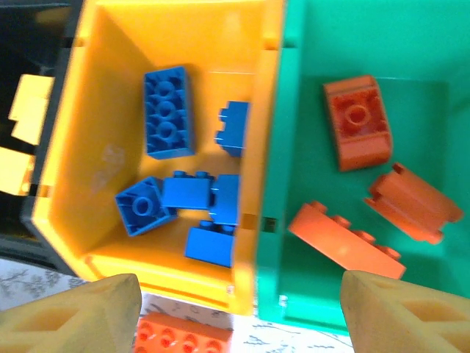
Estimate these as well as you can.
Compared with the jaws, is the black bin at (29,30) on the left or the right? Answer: Pretty sure it's left.
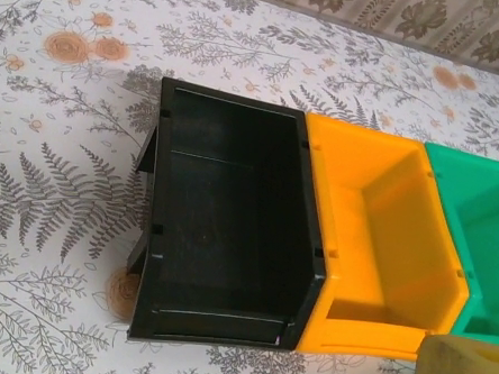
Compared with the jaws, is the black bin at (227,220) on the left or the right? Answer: Pretty sure it's right.
